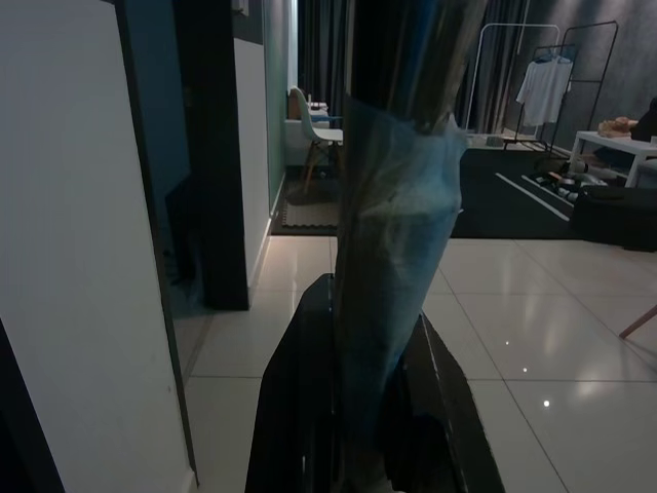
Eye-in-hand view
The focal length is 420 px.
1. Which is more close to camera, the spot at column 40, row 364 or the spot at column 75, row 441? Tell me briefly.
The spot at column 40, row 364, by the look of it.
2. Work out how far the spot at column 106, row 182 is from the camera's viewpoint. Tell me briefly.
Roughly 53.6 centimetres from the viewpoint.
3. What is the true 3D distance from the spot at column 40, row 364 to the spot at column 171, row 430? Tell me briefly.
Looks like 47.5 centimetres.
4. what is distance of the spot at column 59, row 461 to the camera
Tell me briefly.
Depth: 45.4 centimetres.
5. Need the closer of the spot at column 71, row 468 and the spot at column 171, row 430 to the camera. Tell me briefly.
The spot at column 71, row 468 is the nearer one.
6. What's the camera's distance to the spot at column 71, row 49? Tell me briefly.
About 44.6 centimetres.
